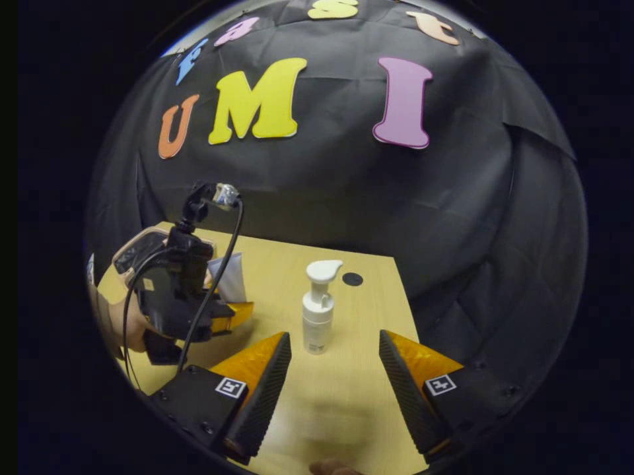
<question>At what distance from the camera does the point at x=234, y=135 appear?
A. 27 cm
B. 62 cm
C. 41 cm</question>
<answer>B</answer>
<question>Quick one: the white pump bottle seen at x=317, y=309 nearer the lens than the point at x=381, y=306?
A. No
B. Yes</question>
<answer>B</answer>
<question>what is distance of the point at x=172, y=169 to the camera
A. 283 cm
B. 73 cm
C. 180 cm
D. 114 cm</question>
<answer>B</answer>
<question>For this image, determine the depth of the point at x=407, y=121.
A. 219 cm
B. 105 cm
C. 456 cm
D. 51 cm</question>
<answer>D</answer>
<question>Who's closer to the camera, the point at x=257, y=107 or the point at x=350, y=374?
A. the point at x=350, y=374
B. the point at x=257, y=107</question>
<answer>A</answer>
